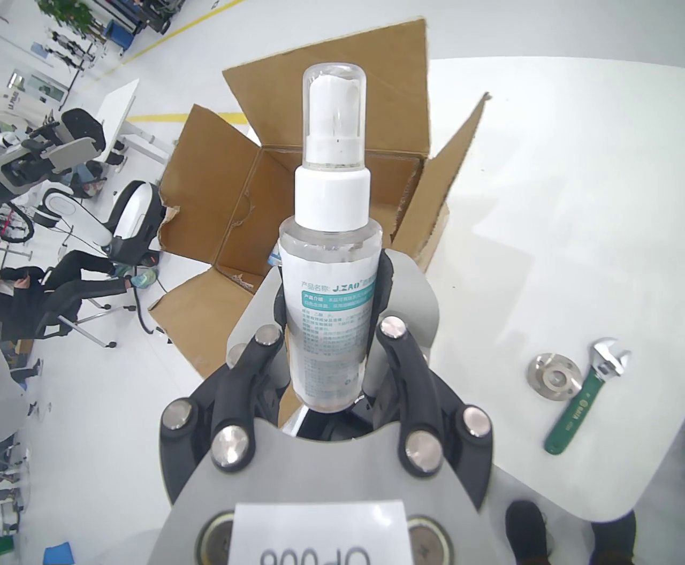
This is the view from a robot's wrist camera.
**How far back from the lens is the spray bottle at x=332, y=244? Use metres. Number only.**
0.087

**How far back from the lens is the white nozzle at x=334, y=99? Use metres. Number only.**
0.076

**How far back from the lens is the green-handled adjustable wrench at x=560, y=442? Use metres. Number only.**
0.278

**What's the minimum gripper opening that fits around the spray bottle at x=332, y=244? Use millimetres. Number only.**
38

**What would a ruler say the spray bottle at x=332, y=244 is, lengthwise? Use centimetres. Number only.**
13.8

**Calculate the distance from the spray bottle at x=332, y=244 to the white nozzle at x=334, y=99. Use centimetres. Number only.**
4.5

